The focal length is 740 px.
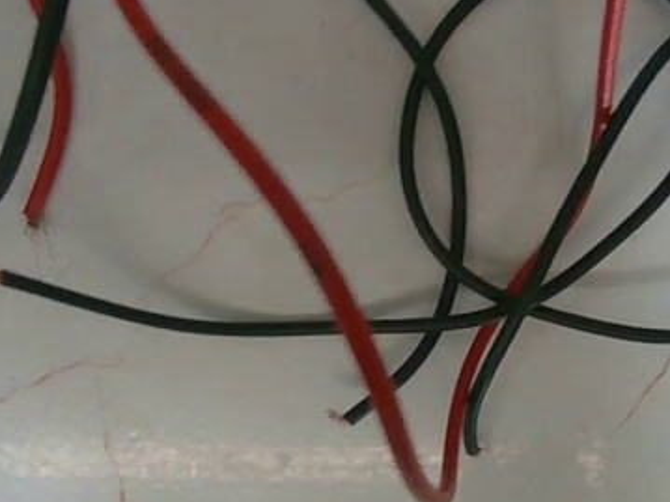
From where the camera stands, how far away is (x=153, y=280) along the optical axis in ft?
0.54

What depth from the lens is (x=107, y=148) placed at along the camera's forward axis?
0.524ft

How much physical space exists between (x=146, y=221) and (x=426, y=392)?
0.239 ft

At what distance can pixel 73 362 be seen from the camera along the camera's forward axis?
0.17 metres

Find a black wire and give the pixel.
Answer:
(273, 327)

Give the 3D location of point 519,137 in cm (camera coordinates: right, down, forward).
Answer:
(3.9, -2.4, 15.3)

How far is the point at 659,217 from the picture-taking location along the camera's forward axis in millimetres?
154

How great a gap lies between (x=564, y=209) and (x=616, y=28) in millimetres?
37

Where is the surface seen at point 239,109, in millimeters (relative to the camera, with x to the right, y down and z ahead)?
(-19, -29, 156)

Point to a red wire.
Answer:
[273,206]

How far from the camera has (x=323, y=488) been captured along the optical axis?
0.569ft

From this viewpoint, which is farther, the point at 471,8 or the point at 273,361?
the point at 273,361

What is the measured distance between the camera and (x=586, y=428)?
166 millimetres

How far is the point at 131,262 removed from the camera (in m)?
0.17

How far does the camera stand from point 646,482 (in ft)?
0.55

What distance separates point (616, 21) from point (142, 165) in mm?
102

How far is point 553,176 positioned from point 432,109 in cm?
2.9

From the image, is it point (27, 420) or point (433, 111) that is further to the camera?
point (27, 420)
